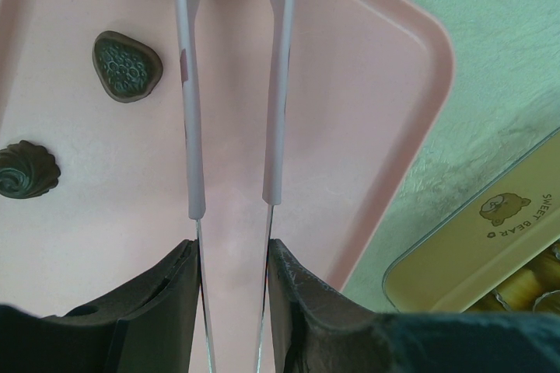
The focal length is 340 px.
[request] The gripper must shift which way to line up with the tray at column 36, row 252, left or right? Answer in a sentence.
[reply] To reach the tray at column 36, row 252, the hand has to go left.
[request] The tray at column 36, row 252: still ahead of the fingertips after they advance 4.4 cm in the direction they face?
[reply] No
